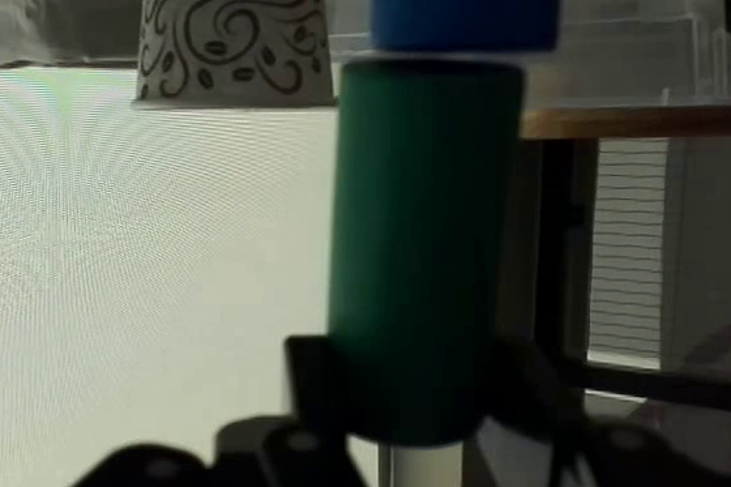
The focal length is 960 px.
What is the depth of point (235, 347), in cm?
102.2
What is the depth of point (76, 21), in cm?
45.3
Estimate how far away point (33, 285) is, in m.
0.813
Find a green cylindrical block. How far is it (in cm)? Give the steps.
Pixel: (428, 109)
Edge pixels: (399, 443), (434, 61)
Span in the image = √((434 − 399)² + (443 − 61)²) = 384 px
Actual span ≈ 5.8 cm
Depth = focal length × actual span ÷ span in the image = 960 × 5.8 ÷ 384 = 14.5 cm
